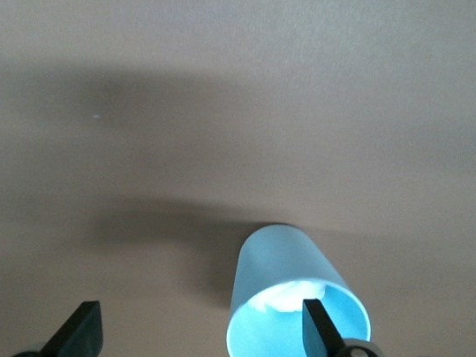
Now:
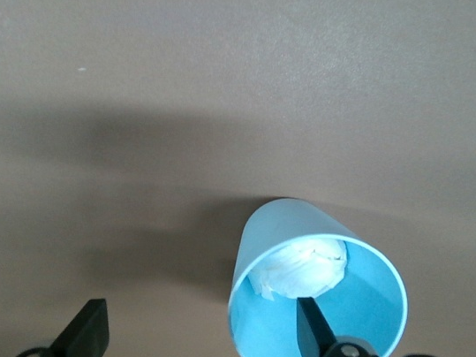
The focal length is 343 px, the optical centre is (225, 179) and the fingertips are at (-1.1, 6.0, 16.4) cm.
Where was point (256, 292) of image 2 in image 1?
[251, 307]
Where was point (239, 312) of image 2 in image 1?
[237, 329]
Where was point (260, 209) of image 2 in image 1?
[256, 234]
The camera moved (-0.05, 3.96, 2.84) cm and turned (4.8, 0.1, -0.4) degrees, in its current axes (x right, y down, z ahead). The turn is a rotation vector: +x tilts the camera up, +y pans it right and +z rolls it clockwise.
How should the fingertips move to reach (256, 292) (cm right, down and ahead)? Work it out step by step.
Match in image 1: (251, 307)
Lens distortion: small
With the camera's turn undone = (251, 307) rotated by (-4.8, -0.1, 0.4) degrees = (250, 341)
Disparity in y = 341 - 292 = 49 px
Pixels from centre = 341 - 179 = 162 px
Depth = (focal length × move down - pixels from centre × move ahead) / disparity = (343 × 3.96 - 162 × 2.84) / 49 = (1358.28 - 460.08) / 49 = 898.2 / 49 = 18.3 cm
Right of the camera = (x - centre x) × depth / focal length = (256 - 225) × 18.3 / 343 = 1.7 cm
Down from the camera = (y - centre y) × depth / focal length = (292 - 179) × 18.3 / 343 = 6.0 cm
From the fingertips = (right, down, depth) - fingertips = (1.7, 6.0, 18.3) - (-1.1, 6.0, 16.4) = (2.8, 0.0, 1.9) cm
Between the fingers? no
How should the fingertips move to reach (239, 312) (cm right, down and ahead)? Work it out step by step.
Match in image 1: (237, 329)
Lens distortion: small
With the camera's turn undone = (237, 329) rotated by (-4.8, -0.1, 0.4) degrees = (236, 365)
Disparity in y = 365 - 312 = 53 px
Pixels from centre = 365 - 179 = 186 px
Depth = (focal length × move down - pixels from centre × move ahead) / disparity = (343 × 3.96 - 186 × 2.84) / 53 = (1358.28 - 528.24) / 53 = 830.04 / 53 = 15.7 cm
Right of the camera = (x - centre x) × depth / focal length = (239 - 225) × 15.7 / 343 = 0.6 cm
Down from the camera = (y - centre y) × depth / focal length = (312 - 179) × 15.7 / 343 = 6.1 cm
From the fingertips = (right, down, depth) - fingertips = (0.6, 6.1, 15.7) - (-1.1, 6.0, 16.4) = (1.7, 0.1, -0.7) cm
Between the fingers? yes
